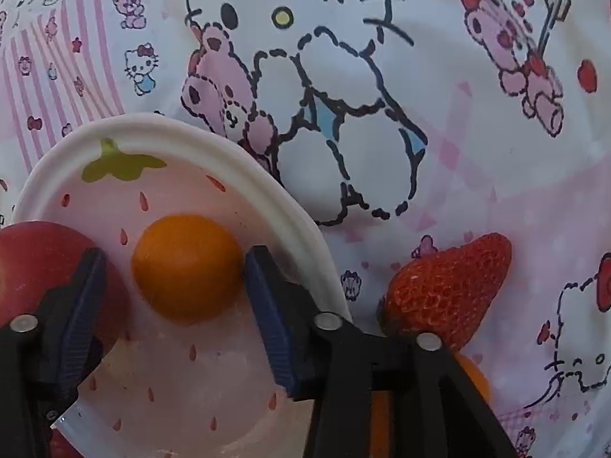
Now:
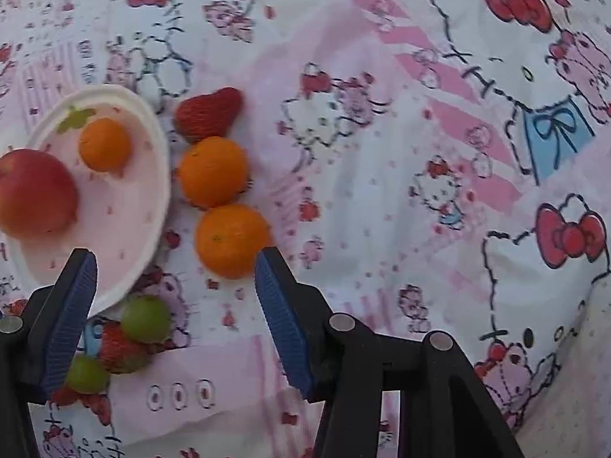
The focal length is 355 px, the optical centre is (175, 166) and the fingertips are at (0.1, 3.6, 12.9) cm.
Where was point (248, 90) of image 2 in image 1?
[529, 253]
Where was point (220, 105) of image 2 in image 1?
[473, 280]
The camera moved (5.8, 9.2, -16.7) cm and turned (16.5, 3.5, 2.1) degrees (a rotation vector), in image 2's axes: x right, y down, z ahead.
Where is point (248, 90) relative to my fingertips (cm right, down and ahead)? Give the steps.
Match in image 1: (529, 253)
Lens distortion: too large to triangulate
Depth by eye ≈ 23.0 cm
Right of the camera ≈ 4.9 cm
Down from the camera ≈ -5.1 cm
Offset = (right, down, depth) - fingertips = (4.9, -5.1, 23.0) - (0.1, 3.6, 12.9) = (4.8, -8.7, 10.1) cm
Would closing now pinch that exact spot? no
